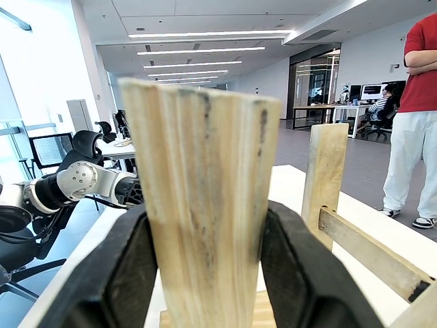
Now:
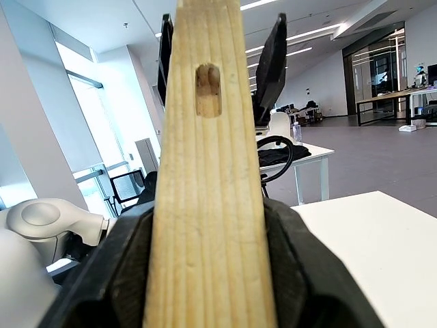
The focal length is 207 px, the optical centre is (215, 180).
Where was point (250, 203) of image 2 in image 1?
moved
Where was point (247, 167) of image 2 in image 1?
moved
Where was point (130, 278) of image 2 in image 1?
on the gripper
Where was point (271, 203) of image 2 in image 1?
on the gripper
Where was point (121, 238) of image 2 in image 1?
on the gripper
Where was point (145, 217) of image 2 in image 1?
on the gripper
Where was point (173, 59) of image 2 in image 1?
moved
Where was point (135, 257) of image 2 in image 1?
on the gripper
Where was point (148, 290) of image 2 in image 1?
on the gripper
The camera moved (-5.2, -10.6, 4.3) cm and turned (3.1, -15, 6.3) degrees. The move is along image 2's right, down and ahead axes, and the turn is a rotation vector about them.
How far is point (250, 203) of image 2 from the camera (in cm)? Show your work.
Same point in image 1: it moved, so can't triangulate
Estimated depth ≈ 7.8 cm
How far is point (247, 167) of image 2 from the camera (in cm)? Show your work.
Same point in image 1: it moved, so can't triangulate
Estimated depth ≈ 8.3 cm
